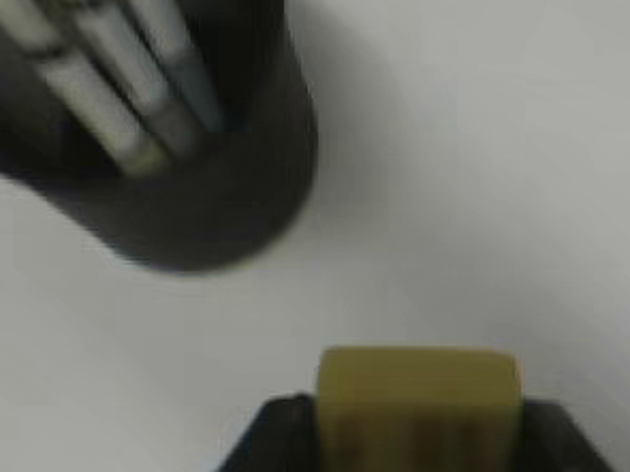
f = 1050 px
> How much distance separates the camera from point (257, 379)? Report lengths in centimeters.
That's 31.8 centimeters.
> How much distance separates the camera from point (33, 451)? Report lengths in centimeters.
That's 31.9 centimeters.
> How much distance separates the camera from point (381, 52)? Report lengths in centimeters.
That's 33.8 centimeters.
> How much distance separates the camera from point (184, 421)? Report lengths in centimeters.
That's 31.7 centimeters.
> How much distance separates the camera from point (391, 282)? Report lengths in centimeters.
That's 32.1 centimeters.
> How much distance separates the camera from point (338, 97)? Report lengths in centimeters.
That's 33.6 centimeters.
